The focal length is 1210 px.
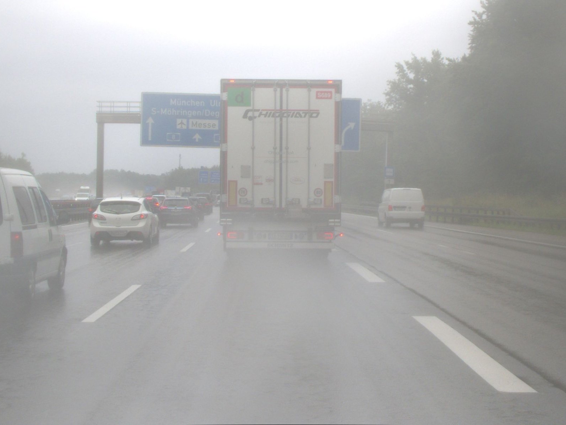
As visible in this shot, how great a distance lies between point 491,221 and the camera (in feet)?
240

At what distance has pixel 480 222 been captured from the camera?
7618cm

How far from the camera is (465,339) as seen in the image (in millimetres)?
12868

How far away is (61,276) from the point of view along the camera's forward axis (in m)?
18.2

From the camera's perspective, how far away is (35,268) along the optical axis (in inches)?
616

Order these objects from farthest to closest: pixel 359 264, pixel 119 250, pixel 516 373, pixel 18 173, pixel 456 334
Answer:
pixel 119 250, pixel 359 264, pixel 18 173, pixel 456 334, pixel 516 373

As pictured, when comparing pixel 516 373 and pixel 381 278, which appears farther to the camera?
pixel 381 278

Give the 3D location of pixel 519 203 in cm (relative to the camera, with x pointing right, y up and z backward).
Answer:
(1536, 58, -7880)

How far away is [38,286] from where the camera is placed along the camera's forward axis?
15.5 metres

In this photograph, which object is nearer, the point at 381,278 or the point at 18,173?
the point at 18,173

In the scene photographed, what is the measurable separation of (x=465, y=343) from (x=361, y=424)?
13.2 m

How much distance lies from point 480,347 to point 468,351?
1.12 ft

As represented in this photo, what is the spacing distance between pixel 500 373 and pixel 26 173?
8.15 m

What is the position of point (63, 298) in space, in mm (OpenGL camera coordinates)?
(-2816, -1093, -15525)

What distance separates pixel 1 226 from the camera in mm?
15480

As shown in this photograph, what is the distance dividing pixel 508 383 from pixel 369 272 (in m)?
13.8

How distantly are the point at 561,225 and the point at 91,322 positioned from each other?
48.2 m

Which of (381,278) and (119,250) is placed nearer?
(381,278)

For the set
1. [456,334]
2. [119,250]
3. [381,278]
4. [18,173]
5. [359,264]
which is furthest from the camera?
[119,250]

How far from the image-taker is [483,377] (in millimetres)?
10239

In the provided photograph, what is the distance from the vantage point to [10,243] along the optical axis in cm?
1549

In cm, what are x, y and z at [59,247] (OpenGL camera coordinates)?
(-328, -51, -1786)

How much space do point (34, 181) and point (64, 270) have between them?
1.69 meters
